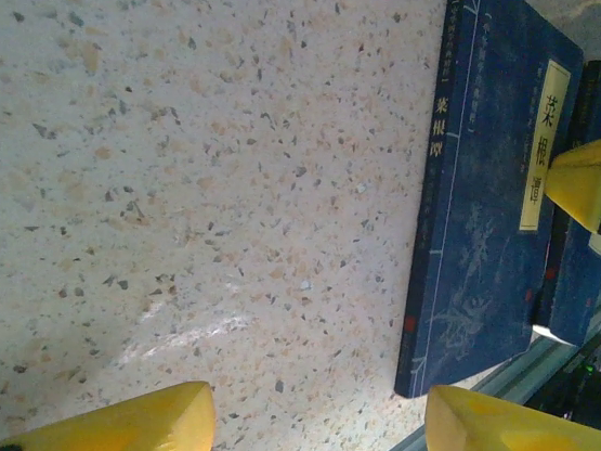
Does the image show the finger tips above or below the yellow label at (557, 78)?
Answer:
In the image, the finger tips are below the yellow label at (557, 78).
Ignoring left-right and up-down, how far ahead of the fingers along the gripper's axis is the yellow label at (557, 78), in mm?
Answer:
Estimated 186mm.
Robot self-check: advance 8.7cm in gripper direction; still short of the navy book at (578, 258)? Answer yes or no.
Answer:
yes
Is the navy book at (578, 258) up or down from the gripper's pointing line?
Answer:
Shift down.
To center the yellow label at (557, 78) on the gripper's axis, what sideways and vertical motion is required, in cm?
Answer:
Go 13.1cm to the right and 5.3cm up.
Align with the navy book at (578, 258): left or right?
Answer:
Right for the navy book at (578, 258).
